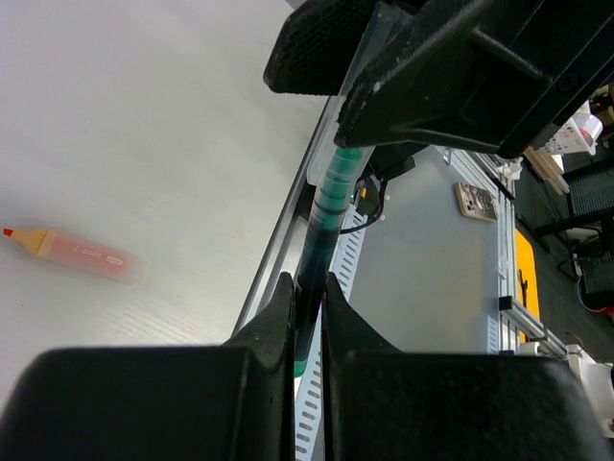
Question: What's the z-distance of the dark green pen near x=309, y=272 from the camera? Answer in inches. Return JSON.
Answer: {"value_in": 4.8}

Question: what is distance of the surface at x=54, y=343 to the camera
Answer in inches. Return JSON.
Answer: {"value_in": 11.1}

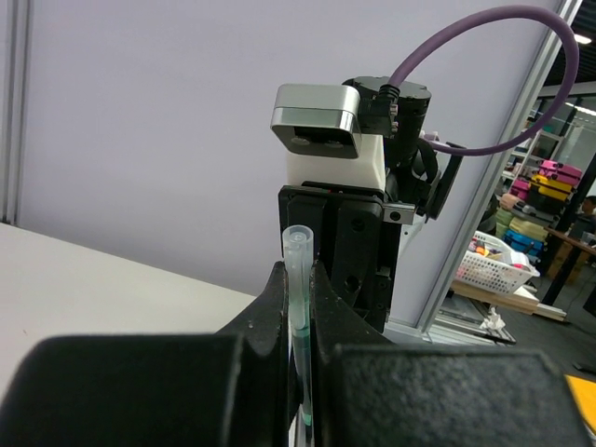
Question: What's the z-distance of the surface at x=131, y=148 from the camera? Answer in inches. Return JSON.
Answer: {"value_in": 31.5}

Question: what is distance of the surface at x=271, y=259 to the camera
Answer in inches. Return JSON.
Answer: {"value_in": 34.2}

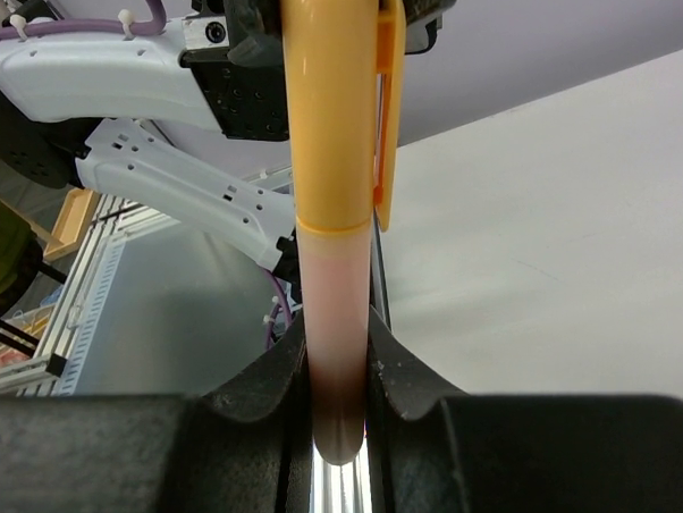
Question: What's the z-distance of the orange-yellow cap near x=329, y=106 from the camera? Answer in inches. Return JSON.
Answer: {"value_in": 2.9}

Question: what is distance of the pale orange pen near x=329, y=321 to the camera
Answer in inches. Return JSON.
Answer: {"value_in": 3.8}

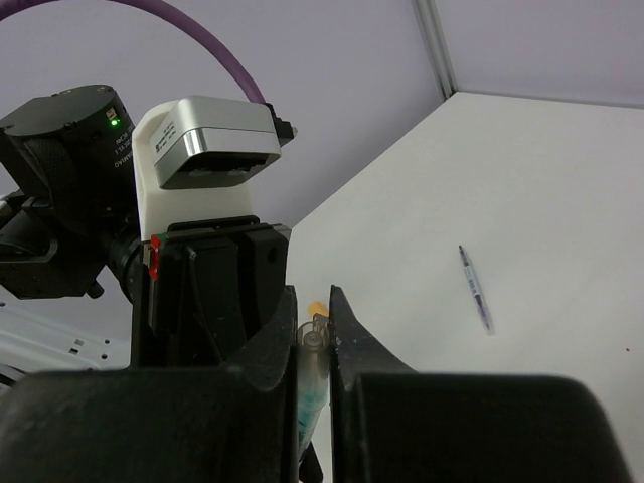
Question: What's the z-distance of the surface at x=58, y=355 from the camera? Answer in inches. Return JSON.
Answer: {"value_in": 16.0}

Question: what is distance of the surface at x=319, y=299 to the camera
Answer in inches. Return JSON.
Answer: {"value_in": 23.5}

